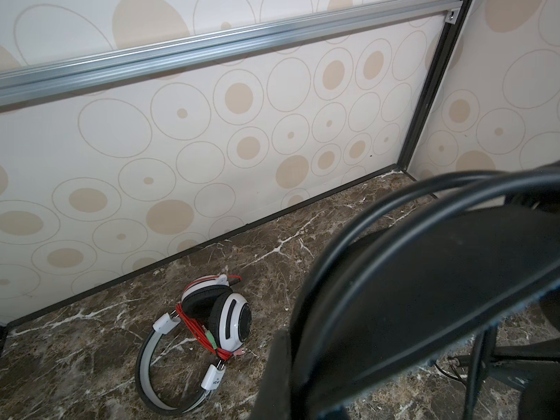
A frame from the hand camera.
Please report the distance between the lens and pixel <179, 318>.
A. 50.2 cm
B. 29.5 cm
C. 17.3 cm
A
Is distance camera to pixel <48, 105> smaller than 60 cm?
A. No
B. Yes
B
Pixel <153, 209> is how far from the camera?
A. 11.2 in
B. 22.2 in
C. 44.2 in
B
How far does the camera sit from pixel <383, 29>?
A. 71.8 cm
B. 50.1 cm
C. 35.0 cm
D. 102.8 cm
B
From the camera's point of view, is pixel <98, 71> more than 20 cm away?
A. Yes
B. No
A
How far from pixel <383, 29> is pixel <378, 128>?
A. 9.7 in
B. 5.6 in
A
